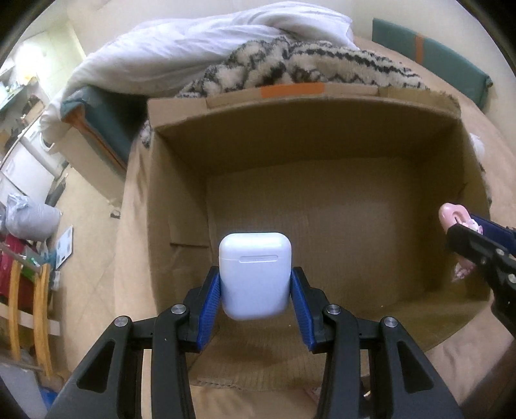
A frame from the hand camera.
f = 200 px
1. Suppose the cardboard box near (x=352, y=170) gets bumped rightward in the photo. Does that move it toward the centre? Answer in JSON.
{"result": "no"}
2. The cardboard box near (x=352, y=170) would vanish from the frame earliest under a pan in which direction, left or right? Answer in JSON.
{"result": "left"}
